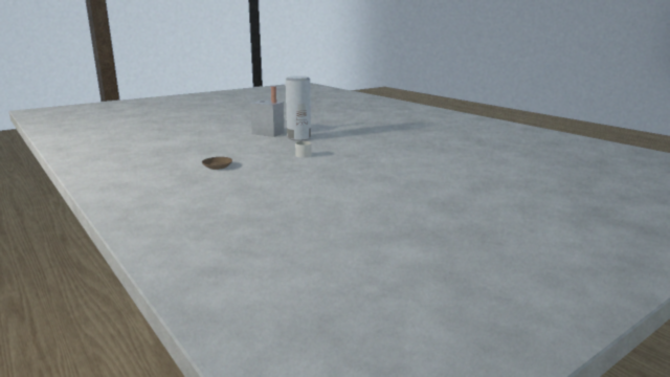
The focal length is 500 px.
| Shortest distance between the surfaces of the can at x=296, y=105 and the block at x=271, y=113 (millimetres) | 29 mm |
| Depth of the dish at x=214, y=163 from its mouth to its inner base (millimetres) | 8 mm |
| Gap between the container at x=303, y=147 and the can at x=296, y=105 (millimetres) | 97 mm |
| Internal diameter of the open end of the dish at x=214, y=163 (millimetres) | 53 mm |
